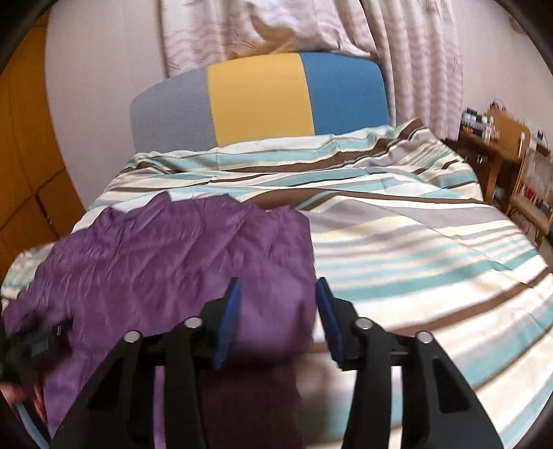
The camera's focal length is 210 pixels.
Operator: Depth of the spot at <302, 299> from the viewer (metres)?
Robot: 0.166 m.
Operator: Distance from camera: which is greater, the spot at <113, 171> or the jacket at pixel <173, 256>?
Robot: The spot at <113, 171>.
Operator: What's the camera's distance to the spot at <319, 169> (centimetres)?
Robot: 66.4 cm.
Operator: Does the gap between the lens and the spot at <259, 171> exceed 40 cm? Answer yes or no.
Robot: Yes.
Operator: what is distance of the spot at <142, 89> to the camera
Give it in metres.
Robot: 0.790 m.
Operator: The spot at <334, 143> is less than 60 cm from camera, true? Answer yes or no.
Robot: No.
